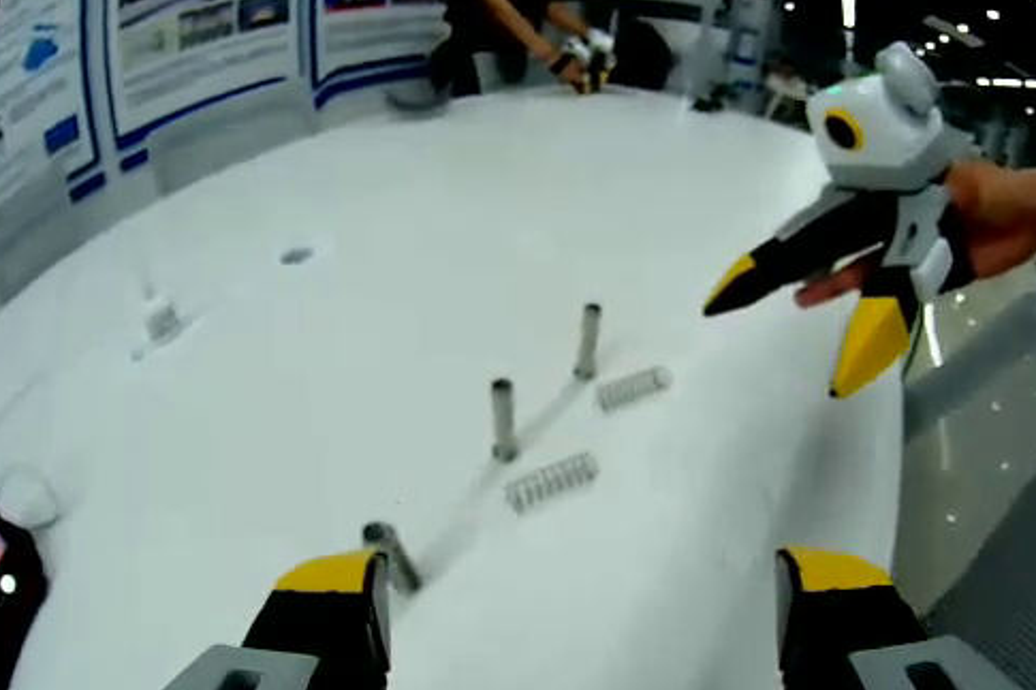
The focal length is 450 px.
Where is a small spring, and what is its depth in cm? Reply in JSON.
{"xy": [571, 473], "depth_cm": 25.2}
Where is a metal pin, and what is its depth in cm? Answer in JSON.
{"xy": [584, 370], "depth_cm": 31.4}
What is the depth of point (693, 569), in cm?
21.2
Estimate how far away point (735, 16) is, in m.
2.40
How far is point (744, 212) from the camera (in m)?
0.60
